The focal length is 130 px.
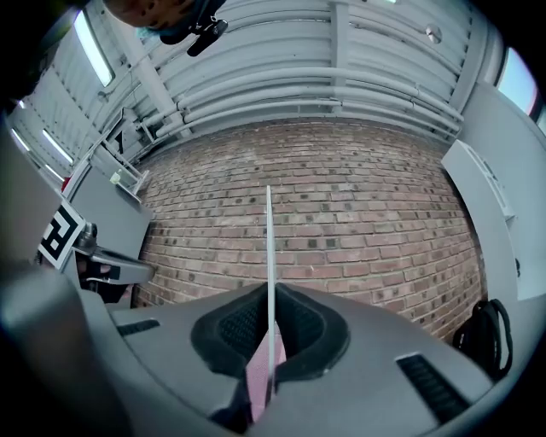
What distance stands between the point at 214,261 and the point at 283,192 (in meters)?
0.485

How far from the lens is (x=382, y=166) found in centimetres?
65.5

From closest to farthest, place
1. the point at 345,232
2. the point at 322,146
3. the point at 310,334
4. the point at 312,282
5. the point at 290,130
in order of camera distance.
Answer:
1. the point at 310,334
2. the point at 312,282
3. the point at 345,232
4. the point at 322,146
5. the point at 290,130

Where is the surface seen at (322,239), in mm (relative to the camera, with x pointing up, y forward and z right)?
(-87, 528, 207)

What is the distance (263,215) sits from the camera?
2.039 feet

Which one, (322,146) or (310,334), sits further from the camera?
(322,146)

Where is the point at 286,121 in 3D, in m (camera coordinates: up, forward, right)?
(0.928, 1.048, 0.110)

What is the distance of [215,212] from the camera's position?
26.64 inches

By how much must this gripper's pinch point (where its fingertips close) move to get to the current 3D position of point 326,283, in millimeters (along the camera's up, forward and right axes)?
(-198, 343, 208)

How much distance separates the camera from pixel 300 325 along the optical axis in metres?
0.071

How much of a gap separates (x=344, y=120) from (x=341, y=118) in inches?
2.58

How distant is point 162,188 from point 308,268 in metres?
1.276

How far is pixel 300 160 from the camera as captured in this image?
0.762 m

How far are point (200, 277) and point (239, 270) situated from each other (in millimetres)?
202

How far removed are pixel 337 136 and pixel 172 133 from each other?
1.715m

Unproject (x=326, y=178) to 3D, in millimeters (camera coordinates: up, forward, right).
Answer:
(224, 667, 286)

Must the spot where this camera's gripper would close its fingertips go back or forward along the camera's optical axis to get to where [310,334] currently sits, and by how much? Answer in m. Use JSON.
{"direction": "back", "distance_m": 0.044}

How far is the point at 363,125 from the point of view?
897mm

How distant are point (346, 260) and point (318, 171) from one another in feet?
1.657

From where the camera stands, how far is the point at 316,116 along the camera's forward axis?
1.040 metres

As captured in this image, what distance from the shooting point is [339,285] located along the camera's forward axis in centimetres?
43.8

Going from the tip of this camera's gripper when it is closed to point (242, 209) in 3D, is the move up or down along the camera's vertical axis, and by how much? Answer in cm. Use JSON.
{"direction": "up", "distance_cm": 10.3}

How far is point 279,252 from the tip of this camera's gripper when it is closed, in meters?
0.436

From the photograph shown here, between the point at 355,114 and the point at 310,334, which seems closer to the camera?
the point at 310,334

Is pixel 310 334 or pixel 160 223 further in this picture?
pixel 160 223

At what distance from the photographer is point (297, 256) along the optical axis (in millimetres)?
514

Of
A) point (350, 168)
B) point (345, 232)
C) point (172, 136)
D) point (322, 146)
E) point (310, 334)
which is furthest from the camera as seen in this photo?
point (172, 136)
